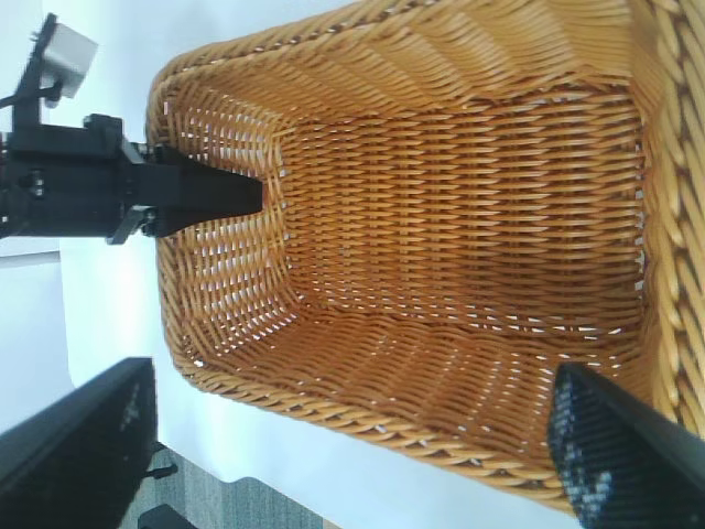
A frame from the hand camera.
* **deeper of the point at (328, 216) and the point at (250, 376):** The point at (328, 216).
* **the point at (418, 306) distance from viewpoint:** 12.5 inches.
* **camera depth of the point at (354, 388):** 10.8 inches.
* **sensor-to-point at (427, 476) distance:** 12.9 inches.
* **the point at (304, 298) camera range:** 14.8 inches.
